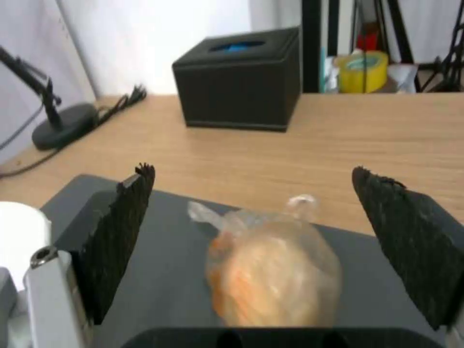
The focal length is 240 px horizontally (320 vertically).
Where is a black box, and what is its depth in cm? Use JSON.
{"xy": [239, 79], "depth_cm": 38.5}
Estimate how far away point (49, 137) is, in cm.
53.5
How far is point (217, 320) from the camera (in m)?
0.201
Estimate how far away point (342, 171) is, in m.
0.290
